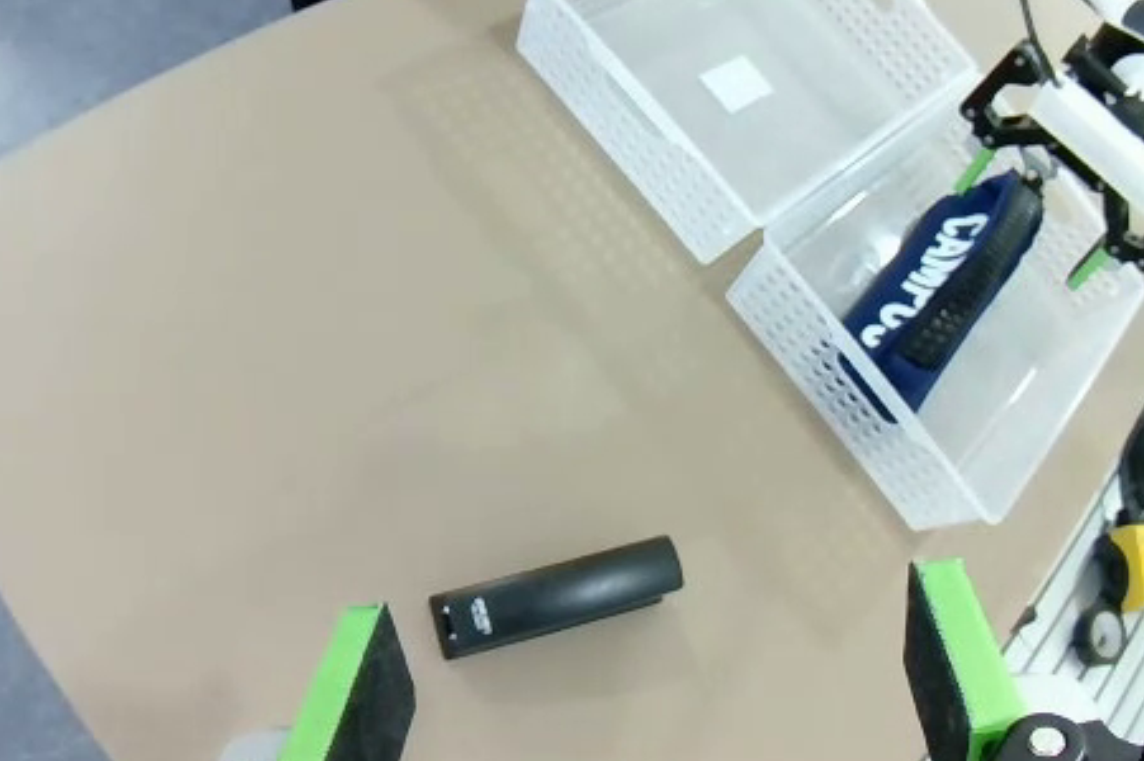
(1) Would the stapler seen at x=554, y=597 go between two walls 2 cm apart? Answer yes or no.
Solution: No.
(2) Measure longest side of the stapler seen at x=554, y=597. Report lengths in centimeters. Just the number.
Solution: 12.0
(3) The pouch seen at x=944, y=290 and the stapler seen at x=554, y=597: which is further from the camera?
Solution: pouch
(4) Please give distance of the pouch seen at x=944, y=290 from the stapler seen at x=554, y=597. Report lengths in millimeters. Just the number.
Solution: 290
